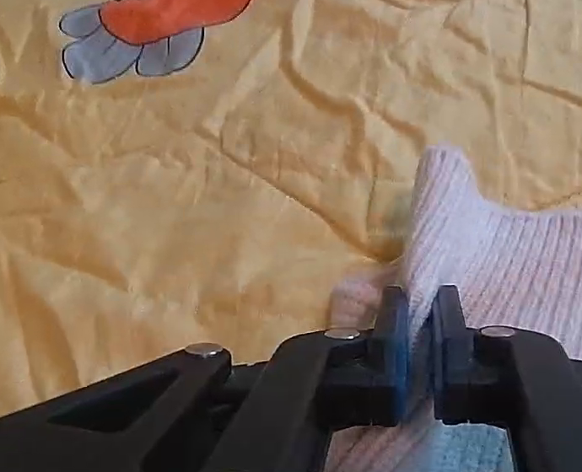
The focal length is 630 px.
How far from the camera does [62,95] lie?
28.4cm

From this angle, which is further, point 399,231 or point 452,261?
point 399,231

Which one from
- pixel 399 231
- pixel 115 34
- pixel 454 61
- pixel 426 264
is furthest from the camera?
pixel 115 34

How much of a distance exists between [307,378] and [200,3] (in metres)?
0.27

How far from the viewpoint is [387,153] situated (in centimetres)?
22.9

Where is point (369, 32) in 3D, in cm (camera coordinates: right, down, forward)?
(3.5, -9.3, 27.9)

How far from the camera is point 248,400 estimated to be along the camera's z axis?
0.281 ft

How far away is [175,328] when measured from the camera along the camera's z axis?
0.646 ft

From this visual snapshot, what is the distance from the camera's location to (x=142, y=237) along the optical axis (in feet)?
0.73

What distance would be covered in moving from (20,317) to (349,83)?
0.16 metres

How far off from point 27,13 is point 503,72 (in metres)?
0.28

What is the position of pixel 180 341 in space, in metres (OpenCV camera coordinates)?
(-0.035, 0.033, 0.193)

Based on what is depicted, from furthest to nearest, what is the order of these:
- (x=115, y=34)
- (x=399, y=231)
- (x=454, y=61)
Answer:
(x=115, y=34)
(x=454, y=61)
(x=399, y=231)

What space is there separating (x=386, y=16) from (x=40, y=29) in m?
0.20

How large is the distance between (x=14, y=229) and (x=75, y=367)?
7.4cm

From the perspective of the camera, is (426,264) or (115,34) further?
(115,34)

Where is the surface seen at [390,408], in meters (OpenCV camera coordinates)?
(0.015, 0.027, 0.097)

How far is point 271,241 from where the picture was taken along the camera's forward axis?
0.700ft

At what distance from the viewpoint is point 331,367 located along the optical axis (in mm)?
101

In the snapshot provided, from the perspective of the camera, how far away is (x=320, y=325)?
0.616ft

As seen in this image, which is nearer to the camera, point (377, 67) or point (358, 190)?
point (358, 190)

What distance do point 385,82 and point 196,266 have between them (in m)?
0.11

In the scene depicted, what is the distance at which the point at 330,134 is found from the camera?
0.24m
